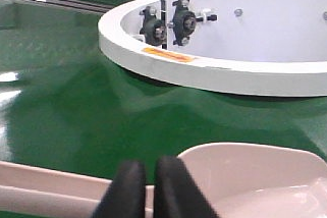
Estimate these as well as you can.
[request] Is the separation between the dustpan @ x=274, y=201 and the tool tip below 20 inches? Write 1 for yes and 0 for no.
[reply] 1
